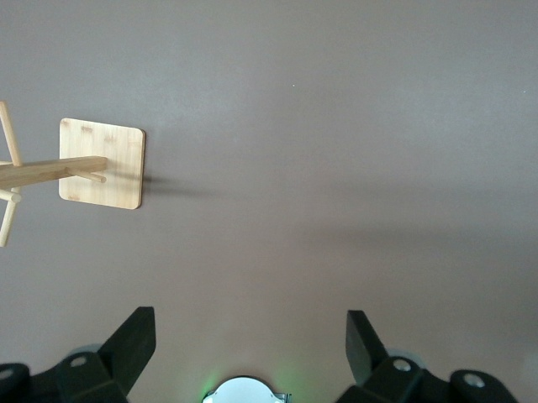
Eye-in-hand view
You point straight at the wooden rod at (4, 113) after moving 31 cm to the left and 15 cm up.
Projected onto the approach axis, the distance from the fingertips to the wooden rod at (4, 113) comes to 24 cm.
